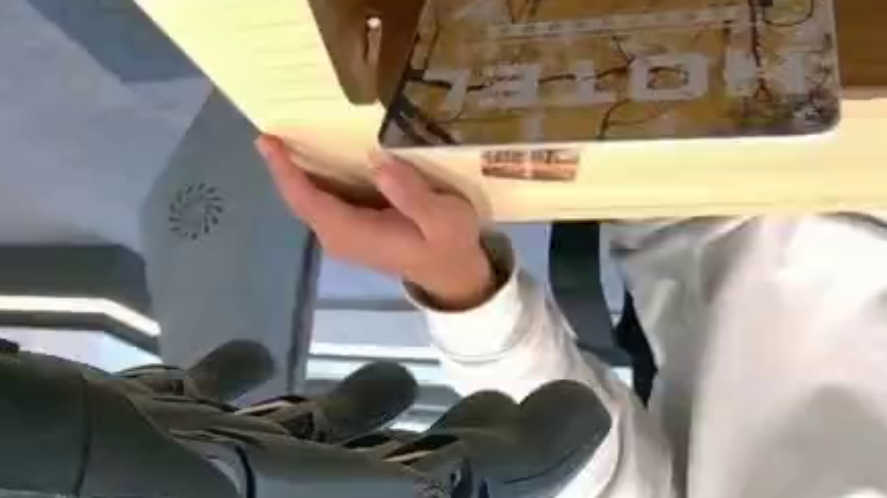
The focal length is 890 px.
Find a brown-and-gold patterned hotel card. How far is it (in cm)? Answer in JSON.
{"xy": [620, 23], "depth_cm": 11.5}
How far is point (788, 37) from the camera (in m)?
0.104
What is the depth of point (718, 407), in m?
0.820
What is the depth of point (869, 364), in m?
0.775
